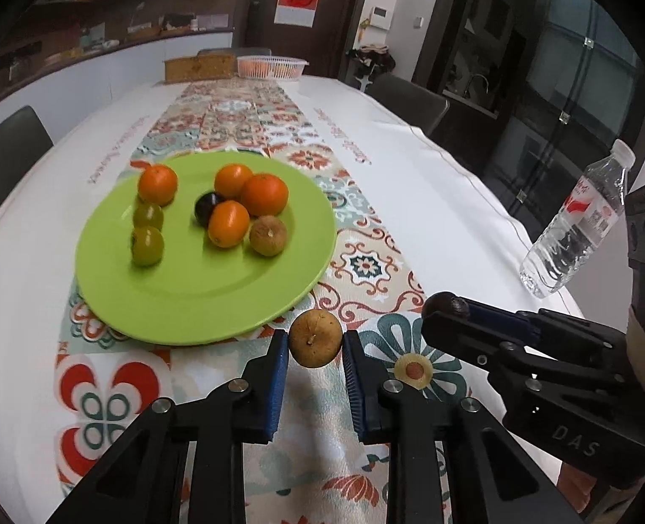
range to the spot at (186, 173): 23.0 cm
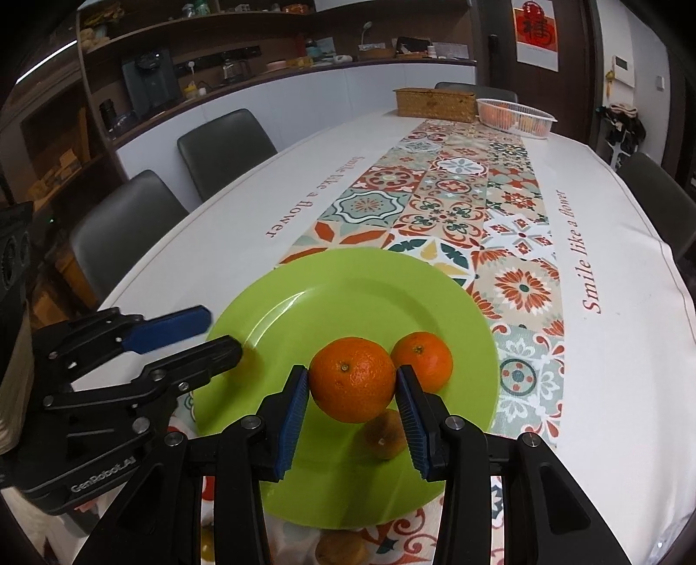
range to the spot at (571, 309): 18.6 cm
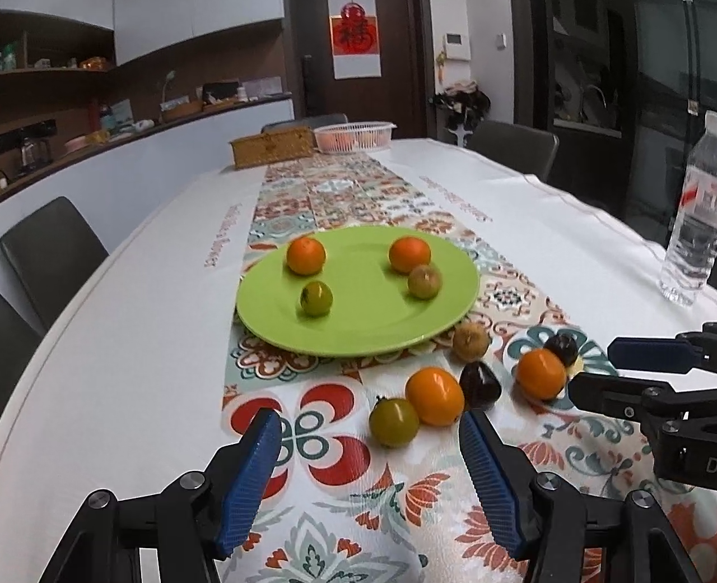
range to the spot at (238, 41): 165.1 cm
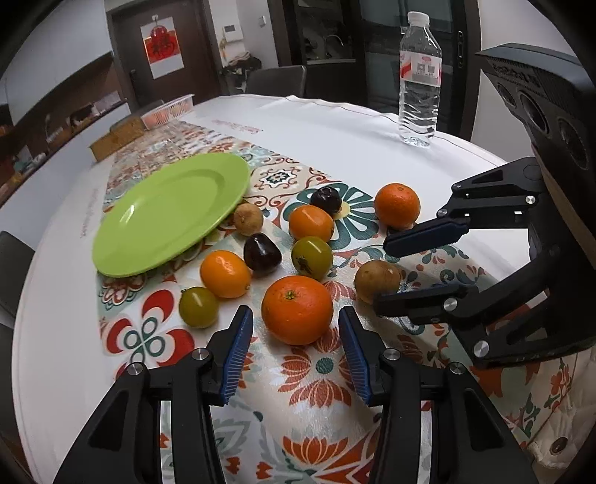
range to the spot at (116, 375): 11.8 cm
